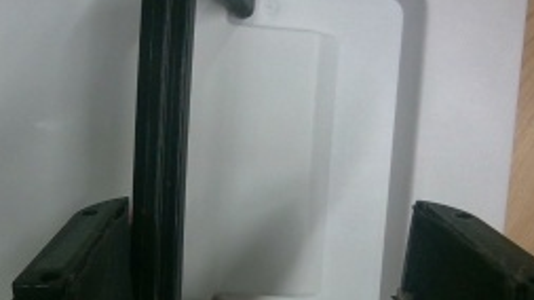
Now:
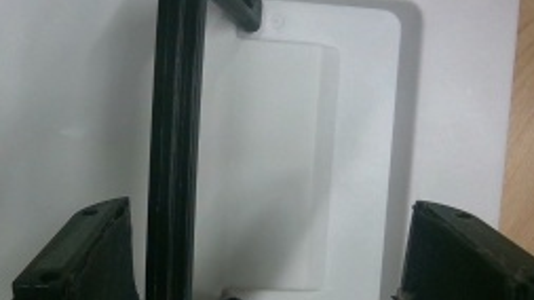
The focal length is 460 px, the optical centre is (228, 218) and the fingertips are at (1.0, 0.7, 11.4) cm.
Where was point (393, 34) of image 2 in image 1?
[395, 22]
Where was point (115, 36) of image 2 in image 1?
[95, 21]
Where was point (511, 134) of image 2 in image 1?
[516, 130]
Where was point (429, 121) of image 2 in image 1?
[432, 116]
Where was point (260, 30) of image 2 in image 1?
[253, 16]
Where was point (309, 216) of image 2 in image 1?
[304, 217]
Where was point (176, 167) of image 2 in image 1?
[164, 164]
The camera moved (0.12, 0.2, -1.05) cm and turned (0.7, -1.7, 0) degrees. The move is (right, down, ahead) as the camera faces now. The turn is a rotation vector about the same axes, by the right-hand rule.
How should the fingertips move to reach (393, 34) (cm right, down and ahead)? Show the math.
Same point in image 1: (395, 22)
Lens distortion: small
Corrected for the turn = (395, 22) rotated by (-0.7, 1.7, 0) degrees = (410, 26)
Parallax in x = 410 - 393 = 17 px
Pixels from centre = 410 - 228 = 182 px
Depth = (focal length · move right - pixels from centre · move ahead) / parallax = (460 · 0.12 - 182 · (-1.05)) / 17 = (55.2 - (-191.1)) / 17 = 246.3 / 17 = 14.5 cm
Right of the camera = (x - centre x) · depth / focal length = (393 - 228) · 14.5 / 460 = 5.2 cm
Down from the camera = (y - centre y) · depth / focal length = (34 - 218) · 14.5 / 460 = -5.8 cm
Offset = (right, down, depth) - fingertips = (5.2, -5.8, 14.5) - (1.0, 0.7, 11.4) = (4.2, -6.5, 3.1) cm
Between the fingers? no
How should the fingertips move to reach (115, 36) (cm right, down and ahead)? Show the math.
Same point in image 1: (95, 21)
Lens distortion: small
Corrected for the turn = (95, 21) rotated by (-0.7, 1.7, 0) degrees = (110, 29)
Parallax in y = 29 - 36 = -7 px, too small to triangulate
Depth ≈ 14.6 cm
Right of the camera = (x - centre x) · depth / focal length = (115 - 228) · 14.6 / 460 = -3.6 cm
Down from the camera = (y - centre y) · depth / focal length = (36 - 218) · 14.6 / 460 = -5.8 cm
Offset = (right, down, depth) - fingertips = (-3.6, -5.8, 14.6) - (1.0, 0.7, 11.4) = (-4.6, -6.5, 3.2) cm
Between the fingers? no
